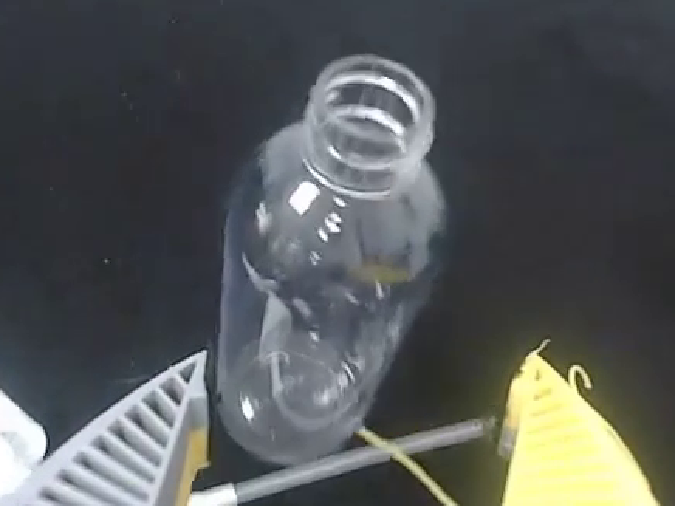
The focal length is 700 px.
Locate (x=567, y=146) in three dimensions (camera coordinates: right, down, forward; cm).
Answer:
(10.0, -4.6, 31.5)

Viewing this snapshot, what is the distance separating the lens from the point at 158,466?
0.101 m

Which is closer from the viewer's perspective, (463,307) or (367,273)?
(367,273)

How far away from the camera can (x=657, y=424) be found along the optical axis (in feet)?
0.753

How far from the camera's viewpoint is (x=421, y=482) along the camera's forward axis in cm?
20.3

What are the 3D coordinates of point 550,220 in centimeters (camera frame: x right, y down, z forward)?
(8.4, -1.3, 28.5)

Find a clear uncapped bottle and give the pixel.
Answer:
(332, 276)

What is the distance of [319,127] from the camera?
0.122 metres

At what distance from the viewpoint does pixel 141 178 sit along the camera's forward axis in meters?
0.272

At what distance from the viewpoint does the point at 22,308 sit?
0.745ft

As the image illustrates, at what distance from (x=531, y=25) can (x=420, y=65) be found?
74 mm

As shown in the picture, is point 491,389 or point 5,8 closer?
point 491,389

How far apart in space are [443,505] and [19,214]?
6.99 inches

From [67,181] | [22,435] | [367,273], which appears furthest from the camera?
[67,181]

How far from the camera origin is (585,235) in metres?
0.281

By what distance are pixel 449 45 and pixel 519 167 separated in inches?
3.39

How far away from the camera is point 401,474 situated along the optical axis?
0.668ft

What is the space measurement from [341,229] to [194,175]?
0.515ft
